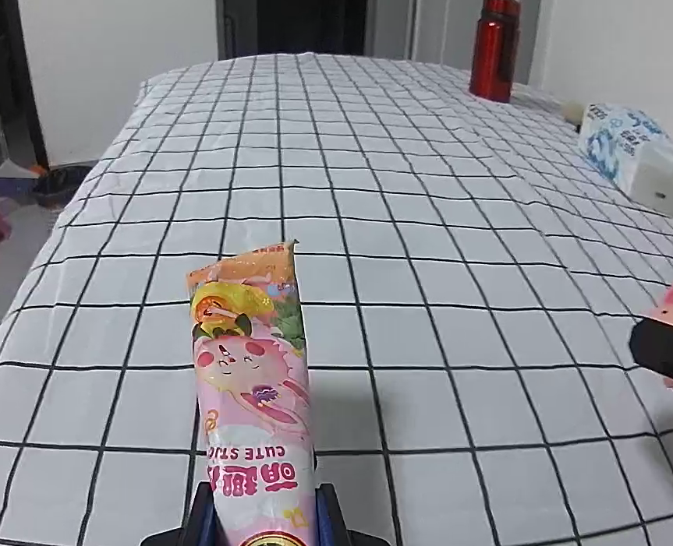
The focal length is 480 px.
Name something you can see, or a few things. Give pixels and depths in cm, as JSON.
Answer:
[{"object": "black-grid white tablecloth", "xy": [422, 262], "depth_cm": 29.8}]

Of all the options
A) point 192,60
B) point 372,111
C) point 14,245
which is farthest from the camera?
point 192,60

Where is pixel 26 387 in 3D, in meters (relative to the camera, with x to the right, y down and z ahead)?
(-0.145, 0.049, 0.187)

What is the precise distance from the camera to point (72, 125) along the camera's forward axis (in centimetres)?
204.0

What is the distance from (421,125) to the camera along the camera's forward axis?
546 mm

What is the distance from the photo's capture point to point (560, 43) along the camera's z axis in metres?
1.03

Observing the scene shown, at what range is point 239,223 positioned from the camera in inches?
12.55

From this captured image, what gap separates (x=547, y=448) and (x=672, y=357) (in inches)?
2.93

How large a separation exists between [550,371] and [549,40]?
3.899 ft

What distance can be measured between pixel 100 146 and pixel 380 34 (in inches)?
78.45

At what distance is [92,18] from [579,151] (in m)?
2.06

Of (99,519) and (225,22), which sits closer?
(99,519)

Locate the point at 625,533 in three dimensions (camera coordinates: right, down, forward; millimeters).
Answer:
(129, 100, 155)

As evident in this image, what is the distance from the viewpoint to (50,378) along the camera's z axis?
0.635 feet

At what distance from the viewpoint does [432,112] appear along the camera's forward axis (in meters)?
0.60

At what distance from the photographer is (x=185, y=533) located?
8.4cm

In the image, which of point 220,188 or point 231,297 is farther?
point 220,188

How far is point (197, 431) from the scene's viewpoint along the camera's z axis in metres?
0.18
